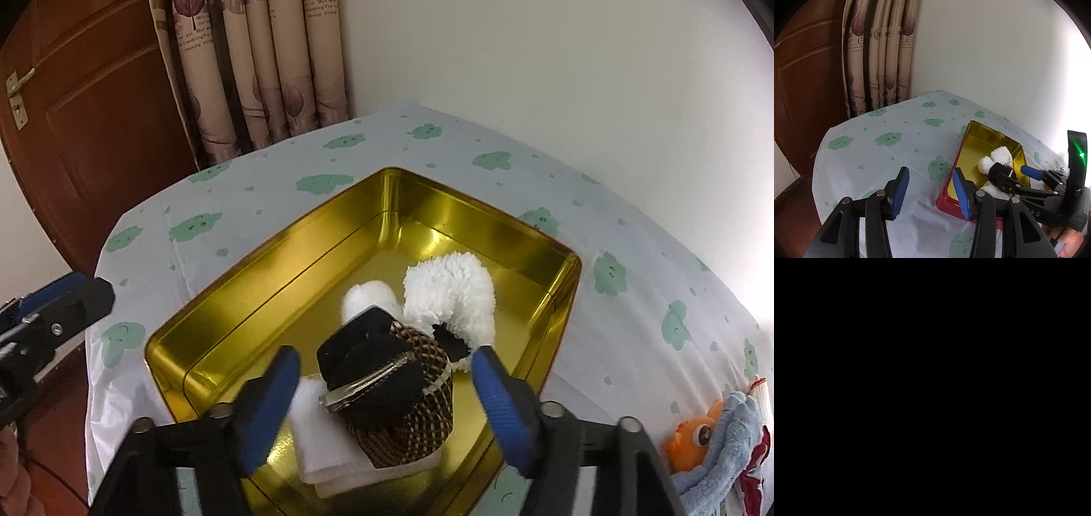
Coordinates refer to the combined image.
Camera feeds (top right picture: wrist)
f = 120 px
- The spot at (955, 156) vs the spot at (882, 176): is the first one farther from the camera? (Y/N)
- Y
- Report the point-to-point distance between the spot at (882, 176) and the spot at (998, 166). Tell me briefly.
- Just about 8.6 inches.
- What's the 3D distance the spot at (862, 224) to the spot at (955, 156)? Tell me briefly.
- 9.2 inches
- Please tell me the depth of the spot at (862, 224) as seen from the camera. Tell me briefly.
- 5.0 inches, roughly.
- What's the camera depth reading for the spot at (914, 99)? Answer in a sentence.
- That's 18.9 inches.
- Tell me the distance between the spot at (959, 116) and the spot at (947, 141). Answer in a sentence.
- I get 6.3 inches.
